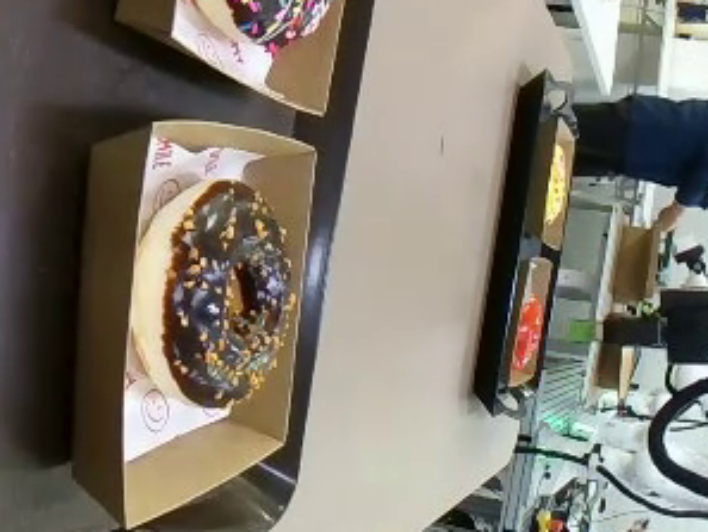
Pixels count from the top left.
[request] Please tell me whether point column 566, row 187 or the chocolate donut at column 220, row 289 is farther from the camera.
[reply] Point column 566, row 187
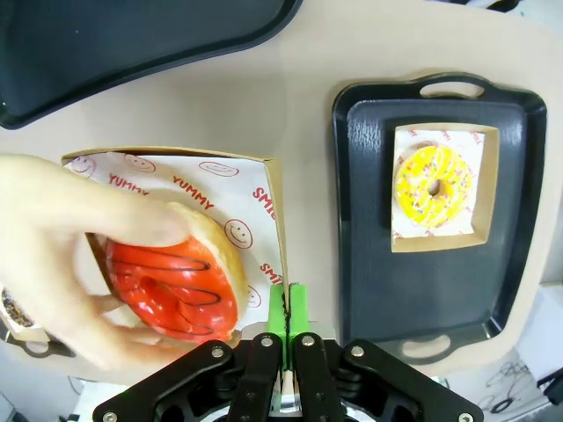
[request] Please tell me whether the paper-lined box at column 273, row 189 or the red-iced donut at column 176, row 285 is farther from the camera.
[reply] The red-iced donut
